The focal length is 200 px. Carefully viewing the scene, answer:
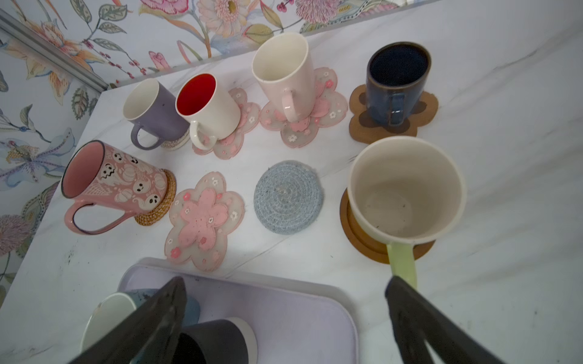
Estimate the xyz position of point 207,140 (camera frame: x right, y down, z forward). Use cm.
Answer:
(-14.3, -5.6, 38.4)

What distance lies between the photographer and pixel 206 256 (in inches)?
12.57

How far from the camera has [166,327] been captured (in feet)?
0.27

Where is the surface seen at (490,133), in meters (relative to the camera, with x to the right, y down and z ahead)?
(0.255, -0.044, 0.250)

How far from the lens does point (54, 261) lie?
44.2 centimetres

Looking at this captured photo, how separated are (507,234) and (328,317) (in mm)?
209

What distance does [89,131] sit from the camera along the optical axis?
58.9 centimetres

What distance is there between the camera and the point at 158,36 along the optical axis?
20.14 inches

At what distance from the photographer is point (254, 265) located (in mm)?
293

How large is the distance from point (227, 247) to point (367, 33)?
0.42 meters

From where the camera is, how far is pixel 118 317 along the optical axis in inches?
9.35

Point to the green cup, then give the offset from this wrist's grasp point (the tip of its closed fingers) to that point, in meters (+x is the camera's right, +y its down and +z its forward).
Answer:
(407, 195), offset (0.144, -0.025, 0.142)

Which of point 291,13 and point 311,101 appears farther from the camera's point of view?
point 291,13

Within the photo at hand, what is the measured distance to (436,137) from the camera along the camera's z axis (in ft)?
0.88

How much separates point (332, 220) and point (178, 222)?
269 mm

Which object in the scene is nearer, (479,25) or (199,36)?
(479,25)

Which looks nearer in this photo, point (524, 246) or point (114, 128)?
point (524, 246)

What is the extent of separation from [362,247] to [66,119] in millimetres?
869
